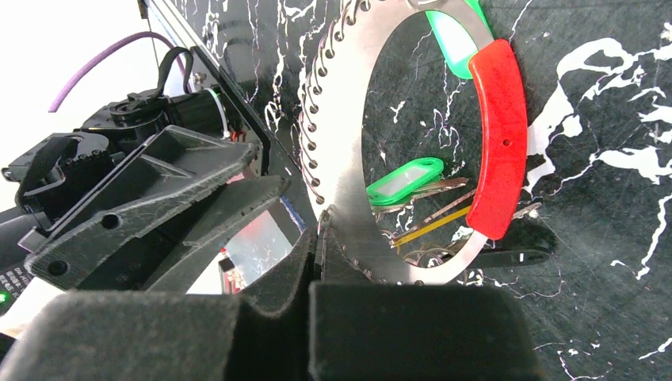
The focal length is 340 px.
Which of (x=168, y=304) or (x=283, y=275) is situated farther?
(x=283, y=275)

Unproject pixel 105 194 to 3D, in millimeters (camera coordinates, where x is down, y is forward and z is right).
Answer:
(0, 184, -125)

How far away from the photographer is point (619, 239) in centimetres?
13.2

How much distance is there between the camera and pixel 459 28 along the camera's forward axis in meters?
0.15

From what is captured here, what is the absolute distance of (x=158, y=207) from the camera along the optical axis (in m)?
0.17

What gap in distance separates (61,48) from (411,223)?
2.096ft

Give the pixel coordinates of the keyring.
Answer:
[337,151]

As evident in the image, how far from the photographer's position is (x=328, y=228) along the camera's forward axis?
0.462 feet

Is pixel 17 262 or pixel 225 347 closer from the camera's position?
pixel 225 347

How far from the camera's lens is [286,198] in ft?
1.29

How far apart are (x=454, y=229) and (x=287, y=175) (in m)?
0.21

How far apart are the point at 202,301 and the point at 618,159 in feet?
0.49

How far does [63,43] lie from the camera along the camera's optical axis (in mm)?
542

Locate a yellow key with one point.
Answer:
(432, 228)

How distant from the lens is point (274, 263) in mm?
523

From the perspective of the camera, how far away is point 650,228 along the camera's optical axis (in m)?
0.12

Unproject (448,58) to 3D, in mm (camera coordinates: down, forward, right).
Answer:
(-62, 156, 51)

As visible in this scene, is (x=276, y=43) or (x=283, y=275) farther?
(x=276, y=43)

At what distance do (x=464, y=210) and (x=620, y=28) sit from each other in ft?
0.33
